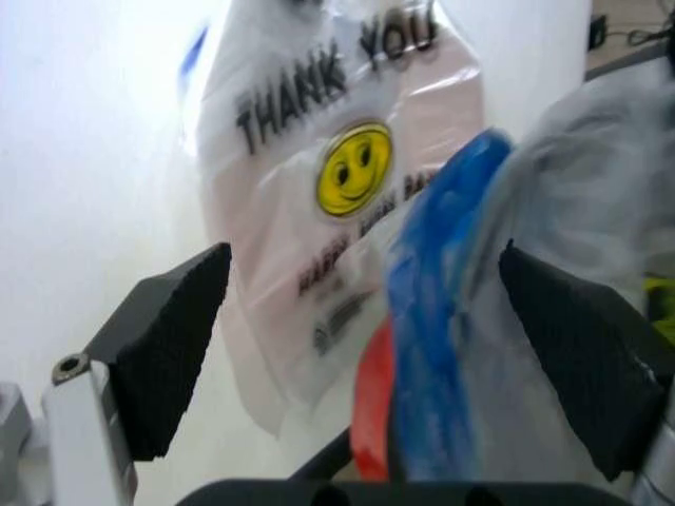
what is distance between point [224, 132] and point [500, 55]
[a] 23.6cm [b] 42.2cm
b

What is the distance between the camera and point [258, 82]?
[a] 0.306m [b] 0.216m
a

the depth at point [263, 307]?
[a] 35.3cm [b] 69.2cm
a

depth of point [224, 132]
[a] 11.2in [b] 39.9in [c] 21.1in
a

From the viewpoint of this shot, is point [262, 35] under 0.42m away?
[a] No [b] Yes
b

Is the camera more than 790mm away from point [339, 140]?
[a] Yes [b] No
b

